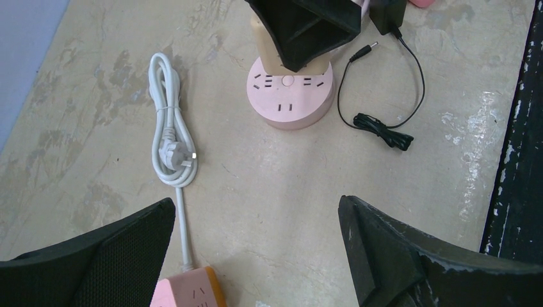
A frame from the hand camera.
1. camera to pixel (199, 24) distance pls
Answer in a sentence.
The estimated depth of pixel (199, 24) from the camera is 40.4 centimeters.
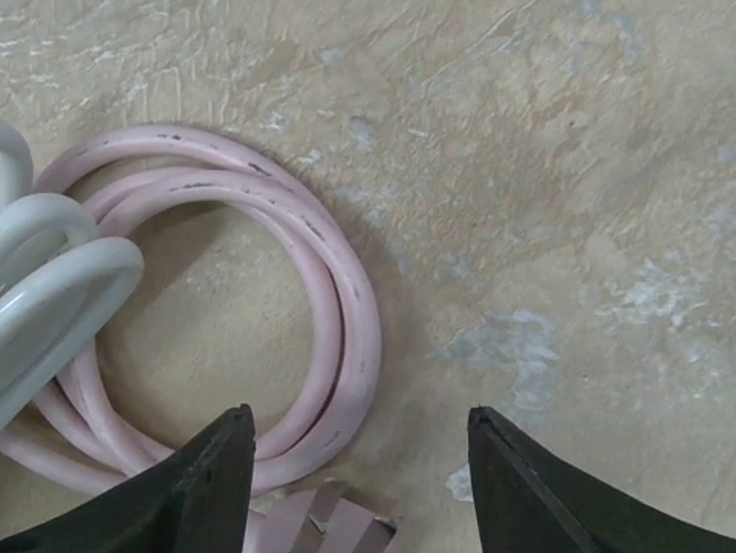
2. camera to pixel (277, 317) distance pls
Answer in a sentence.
The estimated depth of pixel (277, 317) from the camera is 17.4 centimeters.
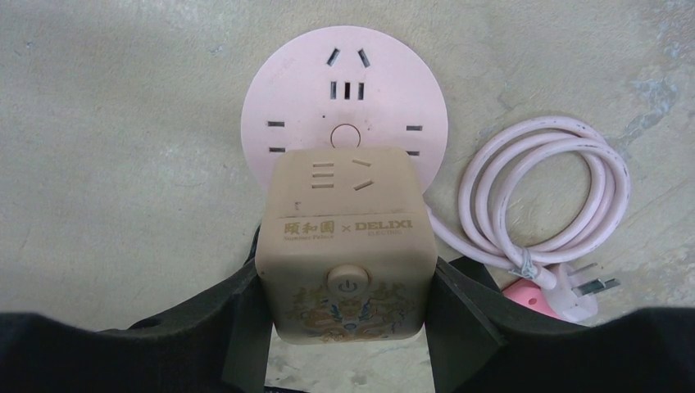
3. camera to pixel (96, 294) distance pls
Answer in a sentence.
The estimated depth of pixel (96, 294) from the camera is 23.8 centimeters.
